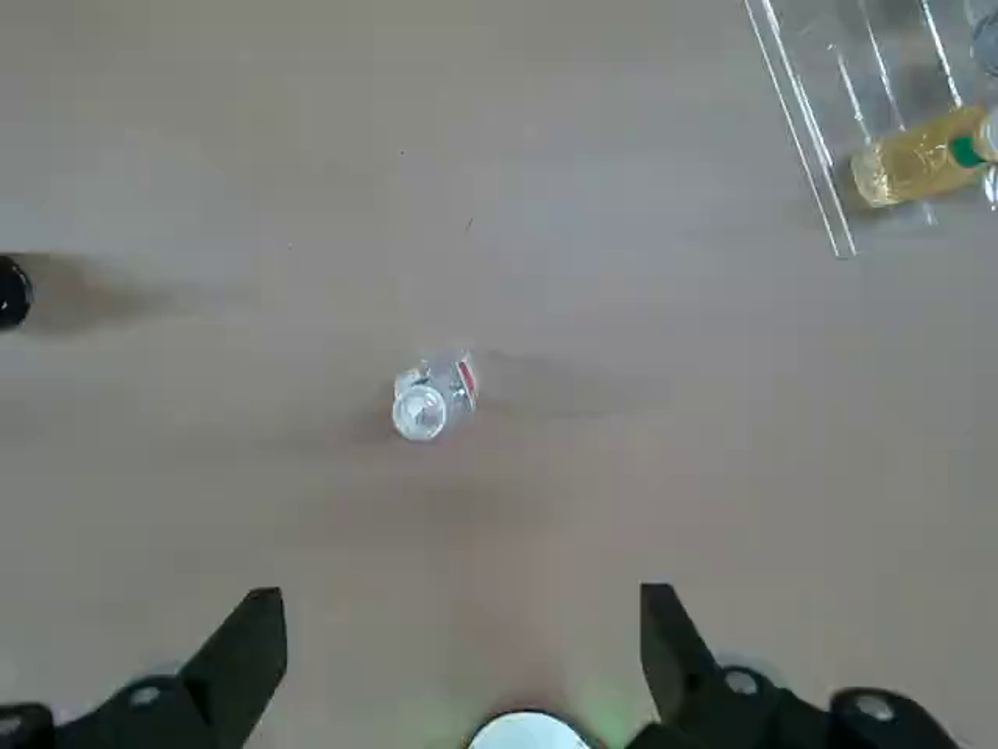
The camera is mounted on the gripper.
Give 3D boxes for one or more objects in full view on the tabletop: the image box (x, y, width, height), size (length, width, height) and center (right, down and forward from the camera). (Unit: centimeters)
- clear plastic bottle: [391, 351, 86, 91], [5.6, 5.5, 19.5], [-4.9, 1.0, 55.2] cm

